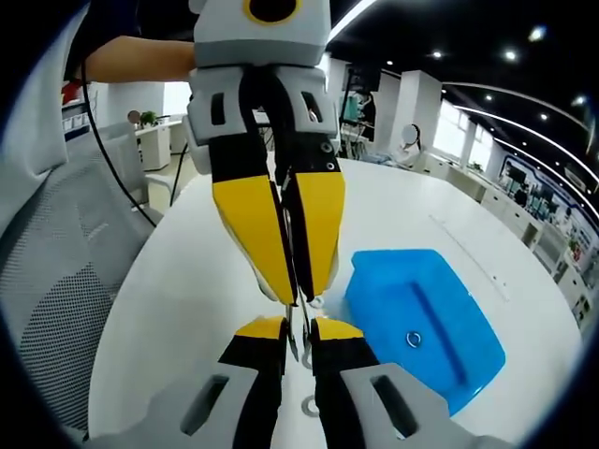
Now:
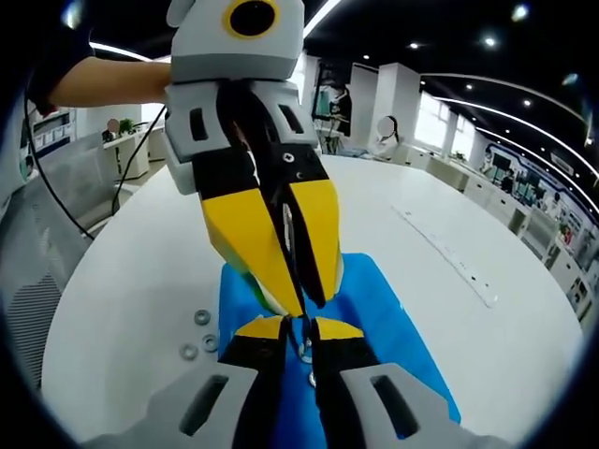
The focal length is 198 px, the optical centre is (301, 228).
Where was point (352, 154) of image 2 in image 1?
[376, 160]
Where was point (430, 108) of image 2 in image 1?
[449, 117]
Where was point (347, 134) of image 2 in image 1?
[371, 139]
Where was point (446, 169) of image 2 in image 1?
[465, 180]
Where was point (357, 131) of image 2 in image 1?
[380, 136]
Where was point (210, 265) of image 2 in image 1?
hidden
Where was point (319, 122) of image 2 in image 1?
[347, 126]
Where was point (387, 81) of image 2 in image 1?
[410, 88]
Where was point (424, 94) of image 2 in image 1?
[444, 102]
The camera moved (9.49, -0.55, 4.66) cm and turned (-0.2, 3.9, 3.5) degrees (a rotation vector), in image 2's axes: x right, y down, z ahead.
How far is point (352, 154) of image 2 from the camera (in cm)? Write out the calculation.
Same point in image 1: (376, 160)
Lens distortion: too large to triangulate
Depth ≈ 205.8 cm
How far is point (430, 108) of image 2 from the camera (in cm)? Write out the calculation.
Same point in image 1: (449, 117)
Lens distortion: too large to triangulate
Depth ≈ 366.5 cm
